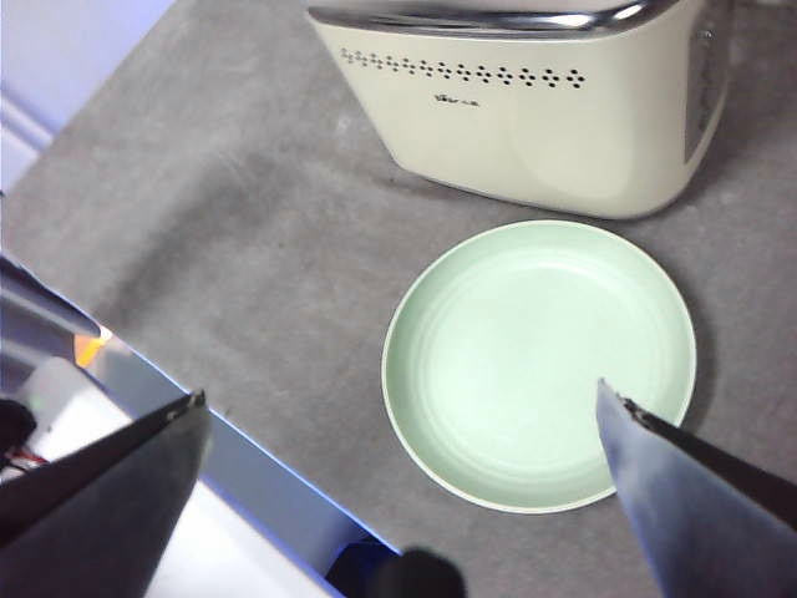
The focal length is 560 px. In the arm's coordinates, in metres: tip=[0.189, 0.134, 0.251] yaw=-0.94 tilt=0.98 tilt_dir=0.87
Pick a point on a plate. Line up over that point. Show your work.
Plate: at (536, 361)
Going straight down, the gripper lands at: (541, 556)
Error right in the image ≈ 0.012 m
Error up in the image ≈ 0.119 m
Image right, in the arm's axes = (cos(yaw), sin(yaw)) = (cos(-0.94), sin(-0.94)) = (0.590, -0.808)
Image up, in the arm's axes = (-sin(yaw), cos(yaw)) = (0.808, 0.590)
Move = error right * image right + error up * image up = 0.012 * (0.590, -0.808) + 0.119 * (0.808, 0.590) = (0.103, 0.061) m
Target = tip + move = (0.189, 0.134) + (0.103, 0.061) = (0.292, 0.195) m
Length of the move = sqrt(0.103^2 + 0.061^2) = 0.120 m
Already lined up (within 0.02 m)? 0.120 >= 0.02, so no
